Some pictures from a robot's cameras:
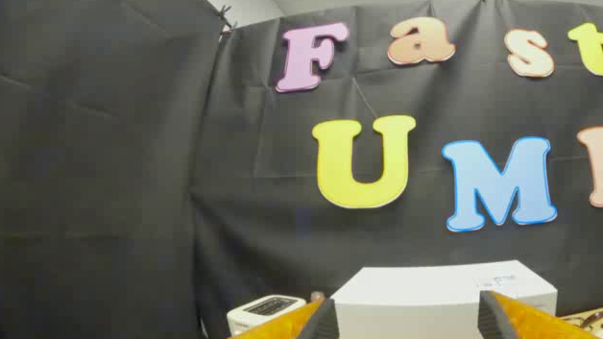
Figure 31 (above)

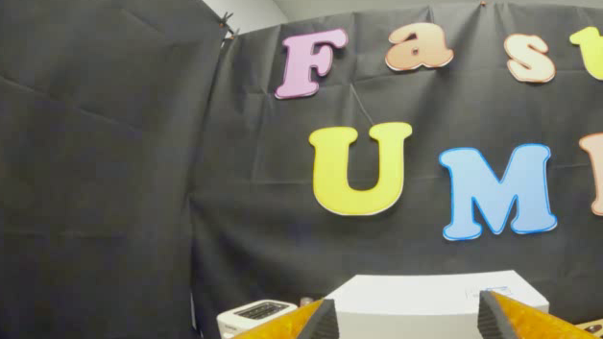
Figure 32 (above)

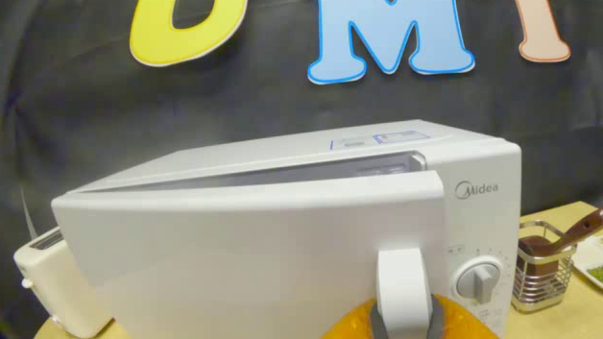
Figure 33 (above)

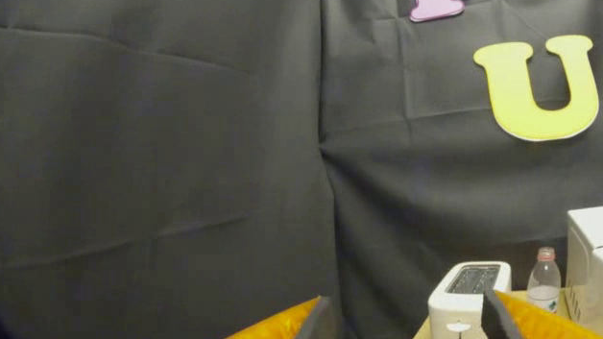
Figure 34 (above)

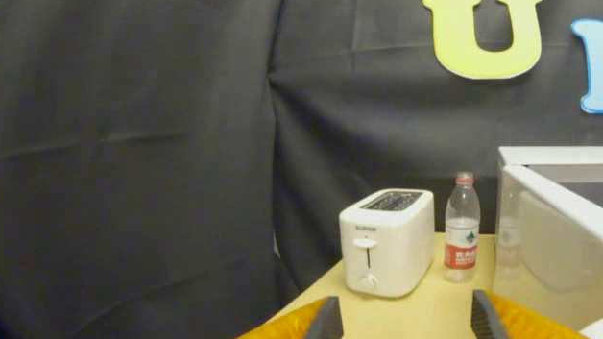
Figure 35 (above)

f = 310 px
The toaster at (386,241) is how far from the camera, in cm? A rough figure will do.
47

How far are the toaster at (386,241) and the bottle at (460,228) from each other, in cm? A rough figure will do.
15

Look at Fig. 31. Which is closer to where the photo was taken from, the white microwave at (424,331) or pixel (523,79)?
white microwave at (424,331)

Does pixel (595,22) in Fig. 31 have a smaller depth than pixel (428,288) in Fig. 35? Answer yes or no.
No

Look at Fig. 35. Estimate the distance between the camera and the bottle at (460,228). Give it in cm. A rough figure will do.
49

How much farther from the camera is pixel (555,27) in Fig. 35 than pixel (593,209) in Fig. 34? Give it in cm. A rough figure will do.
9

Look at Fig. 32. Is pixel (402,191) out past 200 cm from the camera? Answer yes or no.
No

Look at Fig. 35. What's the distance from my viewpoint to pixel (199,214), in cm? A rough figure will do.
74

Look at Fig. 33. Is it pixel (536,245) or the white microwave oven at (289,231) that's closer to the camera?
white microwave oven at (289,231)

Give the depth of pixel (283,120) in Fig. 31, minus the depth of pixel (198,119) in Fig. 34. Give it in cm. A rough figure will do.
48

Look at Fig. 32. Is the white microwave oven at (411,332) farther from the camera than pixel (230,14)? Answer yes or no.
No

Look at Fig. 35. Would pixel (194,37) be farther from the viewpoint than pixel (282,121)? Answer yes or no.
No

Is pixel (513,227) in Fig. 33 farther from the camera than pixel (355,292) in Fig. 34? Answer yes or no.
No

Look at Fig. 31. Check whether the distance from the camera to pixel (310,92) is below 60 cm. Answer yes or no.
No

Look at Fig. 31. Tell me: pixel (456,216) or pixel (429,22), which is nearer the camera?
pixel (456,216)

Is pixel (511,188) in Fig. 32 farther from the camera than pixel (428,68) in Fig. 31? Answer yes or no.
No

